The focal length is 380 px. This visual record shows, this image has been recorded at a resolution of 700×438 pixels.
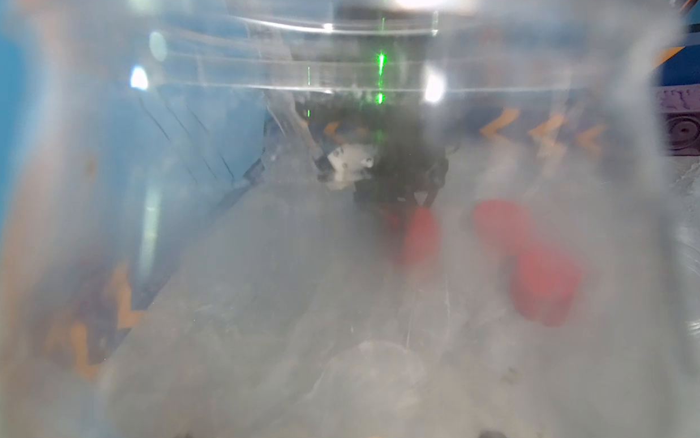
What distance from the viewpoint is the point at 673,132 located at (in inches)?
17.22

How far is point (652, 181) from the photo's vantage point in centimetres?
42.3

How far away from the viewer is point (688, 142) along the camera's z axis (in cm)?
43.9

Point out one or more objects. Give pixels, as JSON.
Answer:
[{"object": "jar", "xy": [337, 187]}]

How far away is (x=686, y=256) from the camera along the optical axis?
0.36 metres

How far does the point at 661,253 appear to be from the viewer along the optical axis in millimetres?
363
